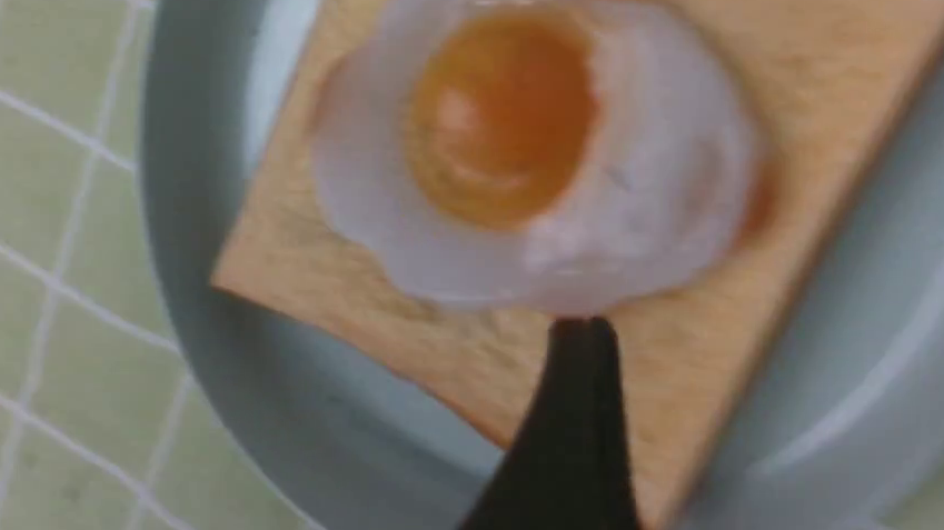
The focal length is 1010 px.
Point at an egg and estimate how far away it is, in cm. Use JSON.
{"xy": [539, 143], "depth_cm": 18.9}
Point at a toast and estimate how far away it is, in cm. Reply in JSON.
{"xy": [826, 5], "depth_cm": 17.0}
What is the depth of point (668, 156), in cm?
18.2
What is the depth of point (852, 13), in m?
0.17
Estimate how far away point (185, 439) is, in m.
0.26
